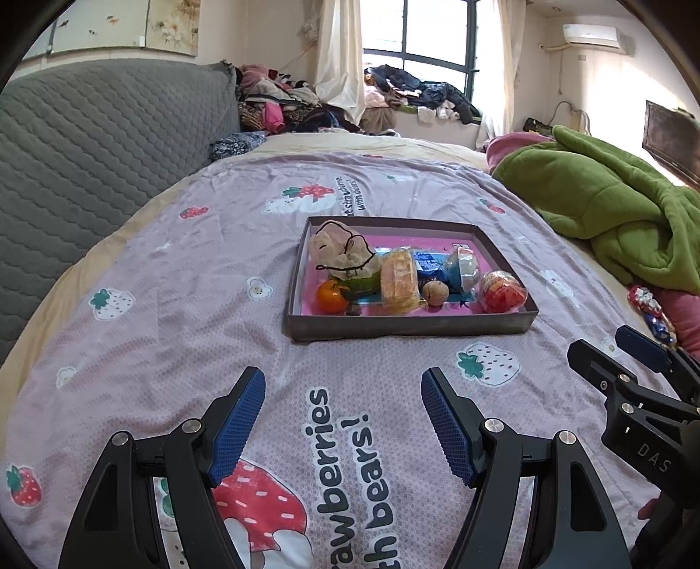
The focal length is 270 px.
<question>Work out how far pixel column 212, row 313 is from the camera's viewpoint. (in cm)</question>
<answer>Roughly 28.7 centimetres from the viewpoint.</answer>
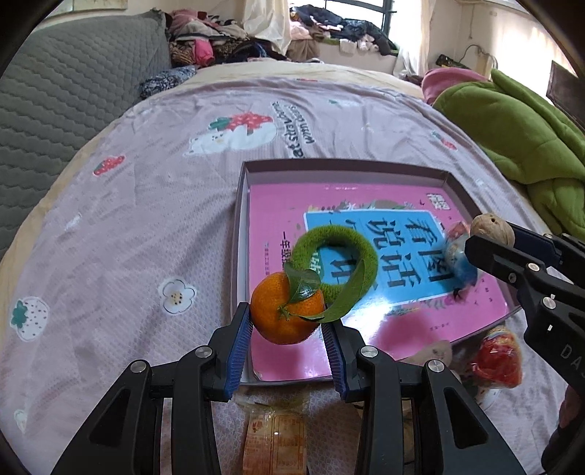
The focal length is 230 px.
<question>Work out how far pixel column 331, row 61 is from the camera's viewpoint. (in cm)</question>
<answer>Roughly 180.2 centimetres from the viewpoint.</answer>
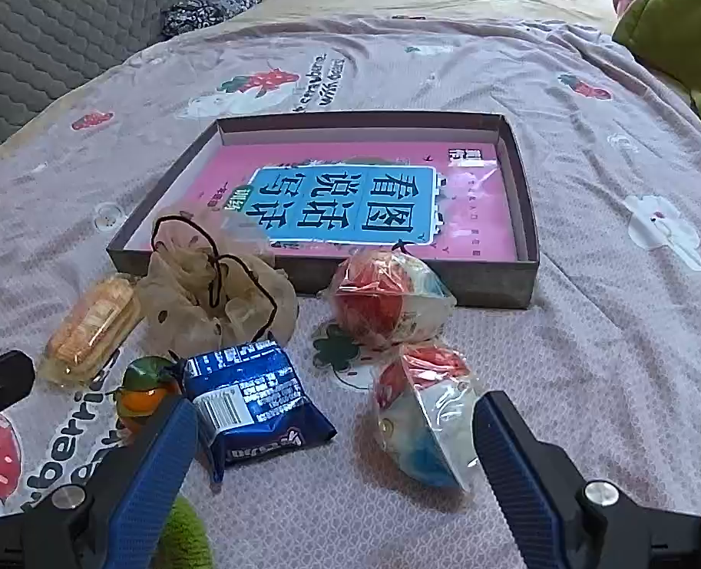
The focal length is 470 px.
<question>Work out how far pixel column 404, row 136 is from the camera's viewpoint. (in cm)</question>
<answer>Roughly 44.7 centimetres from the viewpoint.</answer>
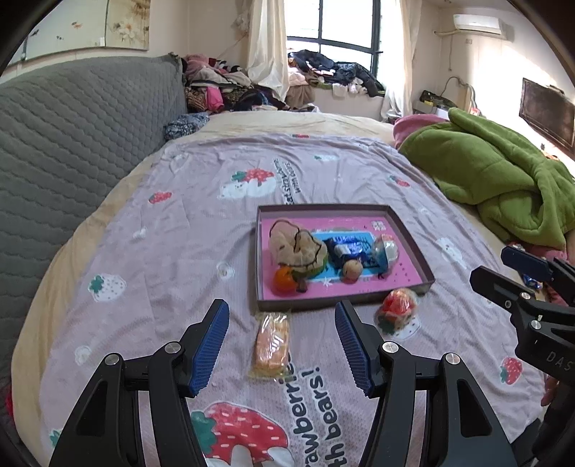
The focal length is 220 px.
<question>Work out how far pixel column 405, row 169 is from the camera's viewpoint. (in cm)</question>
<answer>Roughly 65.8 centimetres from the viewpoint.</answer>
